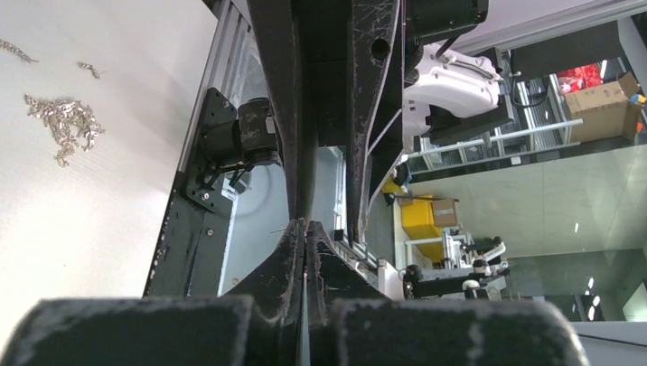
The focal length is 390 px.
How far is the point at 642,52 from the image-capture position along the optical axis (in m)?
4.03

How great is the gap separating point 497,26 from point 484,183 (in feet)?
12.81

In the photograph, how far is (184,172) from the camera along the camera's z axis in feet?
1.77

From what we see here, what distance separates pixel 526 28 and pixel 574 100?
12.296 ft

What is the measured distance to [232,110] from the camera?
2.166 feet

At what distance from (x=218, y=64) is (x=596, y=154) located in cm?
440.9

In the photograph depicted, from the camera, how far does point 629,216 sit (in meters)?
4.36

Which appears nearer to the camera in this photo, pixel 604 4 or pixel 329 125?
pixel 329 125

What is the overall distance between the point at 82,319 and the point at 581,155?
4.77 meters

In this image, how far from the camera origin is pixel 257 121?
520 mm

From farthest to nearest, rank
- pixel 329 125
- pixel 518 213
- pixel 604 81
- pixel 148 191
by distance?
1. pixel 518 213
2. pixel 604 81
3. pixel 148 191
4. pixel 329 125

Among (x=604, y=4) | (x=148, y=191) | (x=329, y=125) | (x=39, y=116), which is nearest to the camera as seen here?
(x=329, y=125)

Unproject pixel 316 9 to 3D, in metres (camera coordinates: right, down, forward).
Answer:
(-0.003, -0.078, 0.173)

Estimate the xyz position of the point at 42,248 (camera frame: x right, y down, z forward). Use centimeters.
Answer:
(-26.8, 6.3, 35.8)

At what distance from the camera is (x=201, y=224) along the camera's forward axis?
552 mm

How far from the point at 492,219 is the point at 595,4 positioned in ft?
14.15

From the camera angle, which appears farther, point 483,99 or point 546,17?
point 546,17

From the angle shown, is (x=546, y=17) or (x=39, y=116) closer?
(x=39, y=116)

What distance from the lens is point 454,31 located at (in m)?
0.26

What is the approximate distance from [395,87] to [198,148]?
434 mm

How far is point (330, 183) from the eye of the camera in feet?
3.32

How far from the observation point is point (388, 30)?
0.16 meters

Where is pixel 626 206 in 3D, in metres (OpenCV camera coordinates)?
(3.284, 0.256, 4.290)
